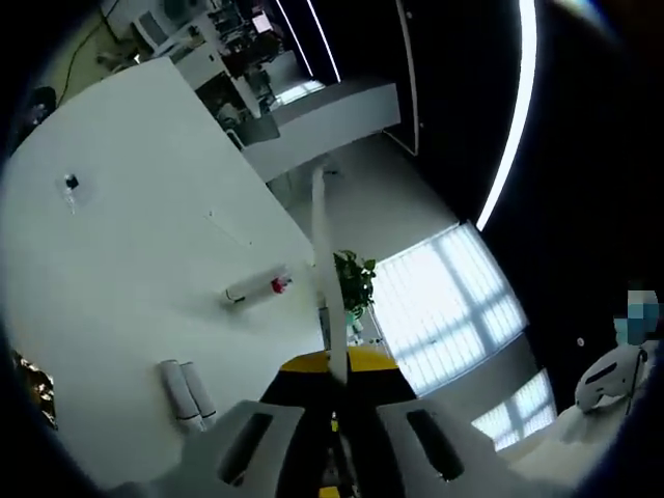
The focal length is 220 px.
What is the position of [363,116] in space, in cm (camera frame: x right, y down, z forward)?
(39.0, -185.4, 264.7)

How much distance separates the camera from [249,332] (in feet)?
1.493

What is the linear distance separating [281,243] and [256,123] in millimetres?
1540

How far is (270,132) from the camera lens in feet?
5.955

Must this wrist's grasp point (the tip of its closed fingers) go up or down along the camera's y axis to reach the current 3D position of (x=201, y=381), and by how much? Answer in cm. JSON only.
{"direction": "down", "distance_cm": 15.9}

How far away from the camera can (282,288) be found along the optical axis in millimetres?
441

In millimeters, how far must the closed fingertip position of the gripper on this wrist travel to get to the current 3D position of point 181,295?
323

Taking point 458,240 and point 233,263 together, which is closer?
point 233,263

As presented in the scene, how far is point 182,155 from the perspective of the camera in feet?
1.450

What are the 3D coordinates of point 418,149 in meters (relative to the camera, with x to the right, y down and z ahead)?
(1.374, -1.646, 3.182)

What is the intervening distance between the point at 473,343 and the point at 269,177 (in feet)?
11.631

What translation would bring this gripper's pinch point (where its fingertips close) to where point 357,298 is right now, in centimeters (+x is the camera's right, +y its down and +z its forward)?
(12.2, 22.0, 105.8)

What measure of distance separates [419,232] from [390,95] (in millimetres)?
1999

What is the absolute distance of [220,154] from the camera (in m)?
0.705

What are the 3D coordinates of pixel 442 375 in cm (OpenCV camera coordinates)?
(124.3, 146.6, 201.8)

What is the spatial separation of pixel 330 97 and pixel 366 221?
183.5cm

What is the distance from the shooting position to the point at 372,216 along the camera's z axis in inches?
120.11

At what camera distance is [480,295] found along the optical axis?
2269mm

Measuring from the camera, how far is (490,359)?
6.201 ft

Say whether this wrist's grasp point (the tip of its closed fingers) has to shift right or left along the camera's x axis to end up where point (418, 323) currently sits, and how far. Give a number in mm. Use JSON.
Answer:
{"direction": "right", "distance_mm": 983}

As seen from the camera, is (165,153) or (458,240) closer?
(165,153)

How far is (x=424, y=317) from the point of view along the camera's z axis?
236.2cm

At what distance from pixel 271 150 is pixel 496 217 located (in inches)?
121.82

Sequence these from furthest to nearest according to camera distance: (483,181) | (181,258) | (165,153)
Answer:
(483,181), (165,153), (181,258)

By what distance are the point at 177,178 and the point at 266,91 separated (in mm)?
3899

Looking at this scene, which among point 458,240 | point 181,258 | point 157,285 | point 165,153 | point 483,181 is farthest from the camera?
point 458,240

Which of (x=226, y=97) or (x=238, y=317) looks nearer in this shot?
(x=238, y=317)
